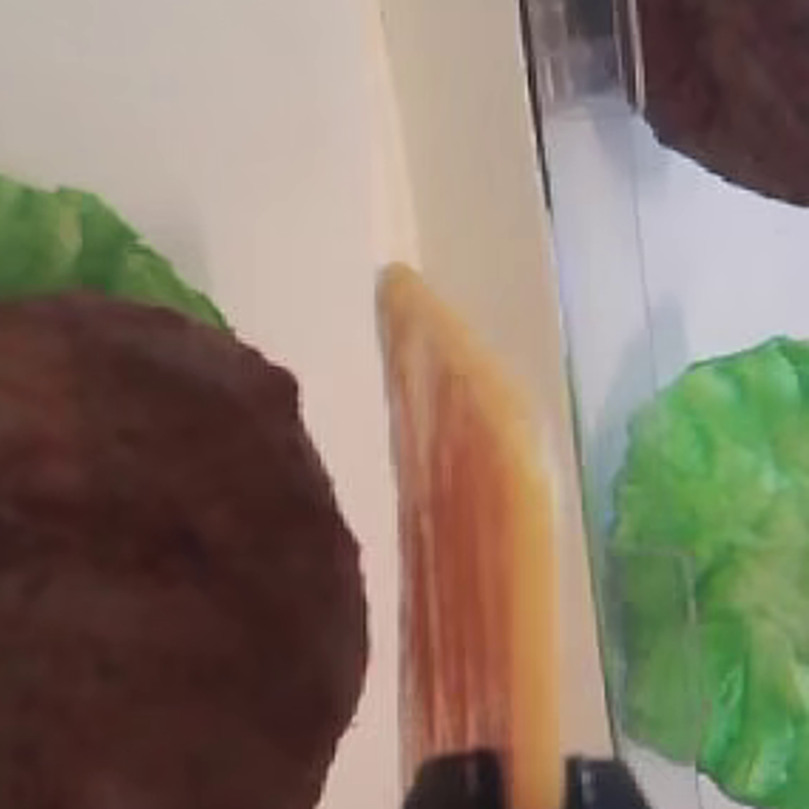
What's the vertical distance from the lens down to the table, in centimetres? About 18.2 centimetres
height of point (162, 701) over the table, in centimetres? About 4.3 centimetres
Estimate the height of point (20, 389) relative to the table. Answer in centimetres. About 4.1 centimetres
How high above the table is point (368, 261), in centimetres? About 0.0 centimetres
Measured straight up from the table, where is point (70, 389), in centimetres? About 4.1 centimetres
